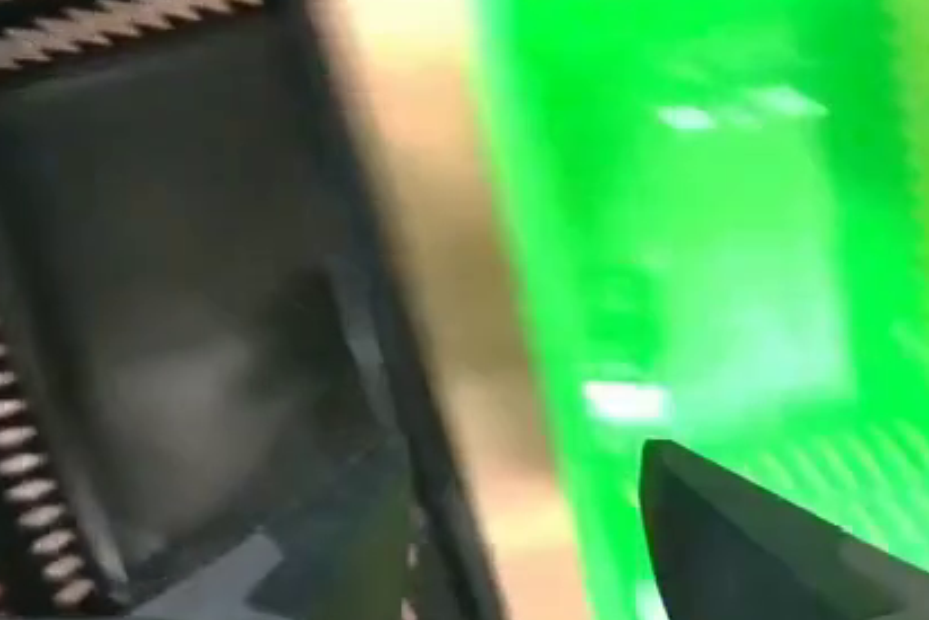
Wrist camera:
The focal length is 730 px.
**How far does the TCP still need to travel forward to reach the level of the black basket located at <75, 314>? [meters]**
The black basket located at <75, 314> is 0.164 m ahead.

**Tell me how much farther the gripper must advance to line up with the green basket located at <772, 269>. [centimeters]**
That'd be 13.4 cm.

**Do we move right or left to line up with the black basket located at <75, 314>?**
Easy: left.

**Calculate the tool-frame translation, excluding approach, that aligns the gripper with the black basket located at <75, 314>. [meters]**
The in-plane displacement from the gripper axis to the black basket located at <75, 314> amounts to 0.156 m to the left and 0.028 m down.

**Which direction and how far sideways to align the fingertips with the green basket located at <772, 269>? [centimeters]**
Something like 9.0 cm to the right.

